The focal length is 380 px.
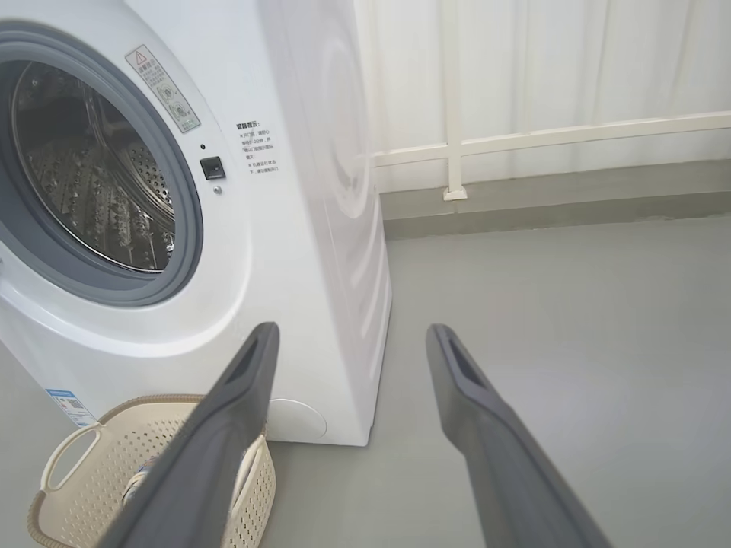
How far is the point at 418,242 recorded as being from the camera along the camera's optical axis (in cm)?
121.8

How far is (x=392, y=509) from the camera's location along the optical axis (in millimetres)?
502

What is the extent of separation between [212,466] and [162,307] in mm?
508

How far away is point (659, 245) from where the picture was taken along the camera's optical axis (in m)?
0.98

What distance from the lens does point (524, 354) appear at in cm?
72.7

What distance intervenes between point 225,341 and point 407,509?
13.57 inches

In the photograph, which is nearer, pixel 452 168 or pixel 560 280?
pixel 560 280

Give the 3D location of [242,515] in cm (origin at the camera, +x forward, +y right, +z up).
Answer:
(41.6, -14.8, -29.1)

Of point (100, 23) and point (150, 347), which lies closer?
point (100, 23)

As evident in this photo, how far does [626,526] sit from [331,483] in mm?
390

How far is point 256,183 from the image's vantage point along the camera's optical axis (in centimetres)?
36.7

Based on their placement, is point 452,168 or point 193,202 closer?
point 193,202

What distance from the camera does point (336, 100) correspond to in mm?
503

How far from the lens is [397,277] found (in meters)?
1.05

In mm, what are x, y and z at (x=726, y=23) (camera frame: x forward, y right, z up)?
(993, 920, 639)

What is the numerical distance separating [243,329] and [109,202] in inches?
19.86

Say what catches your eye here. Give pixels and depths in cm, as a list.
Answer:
- cream basket [106, 472]: 52.2 cm
- white washing machine [311, 229]: 38.6 cm

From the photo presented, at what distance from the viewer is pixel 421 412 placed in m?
0.64
